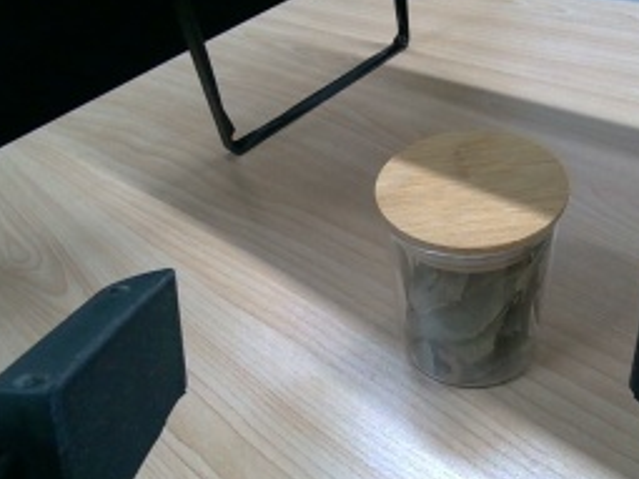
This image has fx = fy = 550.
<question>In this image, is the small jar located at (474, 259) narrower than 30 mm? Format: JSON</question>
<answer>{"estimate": false}</answer>
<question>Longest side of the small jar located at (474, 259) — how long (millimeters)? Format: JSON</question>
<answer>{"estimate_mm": 102}</answer>
